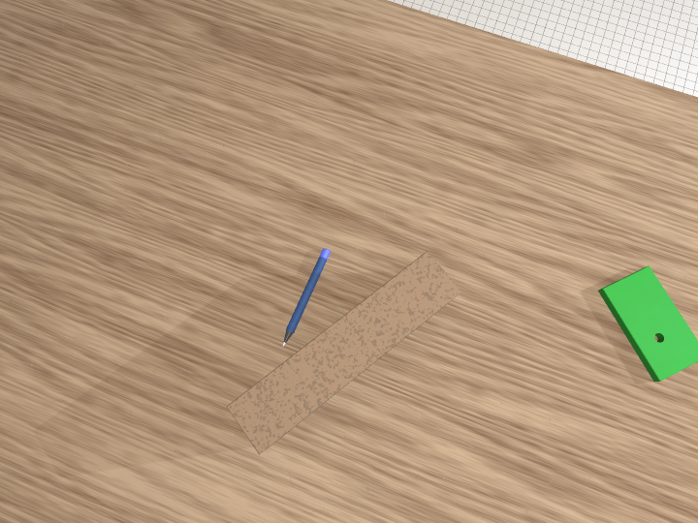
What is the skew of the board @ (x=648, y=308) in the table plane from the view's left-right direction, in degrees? 65°
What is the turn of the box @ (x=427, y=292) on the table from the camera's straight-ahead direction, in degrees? 52°
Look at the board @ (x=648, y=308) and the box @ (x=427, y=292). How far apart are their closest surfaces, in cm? 15 centimeters
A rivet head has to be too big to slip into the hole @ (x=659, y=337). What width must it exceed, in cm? 1 centimeter
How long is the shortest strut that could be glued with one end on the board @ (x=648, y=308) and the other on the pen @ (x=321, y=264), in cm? 26 centimeters
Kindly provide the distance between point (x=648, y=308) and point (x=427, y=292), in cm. 22 centimeters
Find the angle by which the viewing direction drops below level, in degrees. 75°
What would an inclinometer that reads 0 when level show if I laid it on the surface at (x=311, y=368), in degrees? 0°
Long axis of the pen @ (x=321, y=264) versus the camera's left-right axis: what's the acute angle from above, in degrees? 67°
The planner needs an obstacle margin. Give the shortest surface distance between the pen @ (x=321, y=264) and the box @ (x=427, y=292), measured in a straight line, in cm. 2 centimeters
